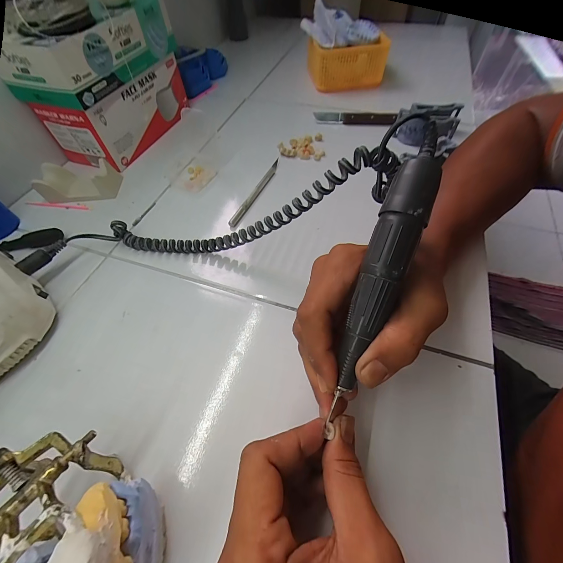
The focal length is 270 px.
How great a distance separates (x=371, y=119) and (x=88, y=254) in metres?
0.453

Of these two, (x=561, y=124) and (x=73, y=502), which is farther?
(x=561, y=124)

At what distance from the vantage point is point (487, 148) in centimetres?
27.1

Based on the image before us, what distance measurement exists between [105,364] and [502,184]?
1.361 feet

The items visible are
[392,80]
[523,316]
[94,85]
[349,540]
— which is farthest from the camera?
[523,316]

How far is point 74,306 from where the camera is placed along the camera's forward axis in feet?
0.894

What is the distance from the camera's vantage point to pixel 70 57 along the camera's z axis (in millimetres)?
285

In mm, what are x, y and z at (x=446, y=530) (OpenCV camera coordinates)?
(106, 160, 172)

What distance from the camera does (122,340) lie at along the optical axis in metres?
0.255

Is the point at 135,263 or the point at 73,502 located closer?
the point at 73,502

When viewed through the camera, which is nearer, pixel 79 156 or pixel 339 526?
pixel 339 526

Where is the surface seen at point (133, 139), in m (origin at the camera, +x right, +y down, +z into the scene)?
(-0.215, -0.206, 0.388)

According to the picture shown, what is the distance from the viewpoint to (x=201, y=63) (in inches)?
19.38

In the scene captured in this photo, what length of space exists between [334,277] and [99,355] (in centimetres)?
22.7

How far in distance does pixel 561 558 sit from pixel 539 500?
0.126ft

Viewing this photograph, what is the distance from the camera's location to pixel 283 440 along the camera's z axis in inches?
5.96

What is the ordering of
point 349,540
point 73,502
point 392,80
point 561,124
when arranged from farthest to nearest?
point 392,80, point 561,124, point 73,502, point 349,540

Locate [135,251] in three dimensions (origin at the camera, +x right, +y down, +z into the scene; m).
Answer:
(-0.168, -0.034, 0.308)

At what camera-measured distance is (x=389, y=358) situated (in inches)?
6.06

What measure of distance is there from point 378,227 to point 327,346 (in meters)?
0.080

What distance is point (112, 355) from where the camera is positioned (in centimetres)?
24.7

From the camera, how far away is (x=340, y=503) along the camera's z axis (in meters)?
0.141

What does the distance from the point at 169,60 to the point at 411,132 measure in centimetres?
37.3
